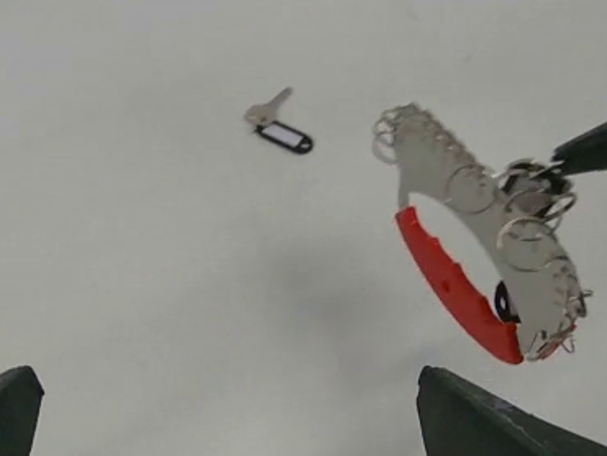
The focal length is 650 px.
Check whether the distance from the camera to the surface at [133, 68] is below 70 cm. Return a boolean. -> True
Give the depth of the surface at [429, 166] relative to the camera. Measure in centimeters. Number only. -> 31.8
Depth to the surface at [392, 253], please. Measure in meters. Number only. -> 0.473
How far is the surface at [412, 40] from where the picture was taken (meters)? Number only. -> 0.609
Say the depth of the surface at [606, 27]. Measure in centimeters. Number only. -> 65.8
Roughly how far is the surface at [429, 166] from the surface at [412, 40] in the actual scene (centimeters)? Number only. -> 32.4
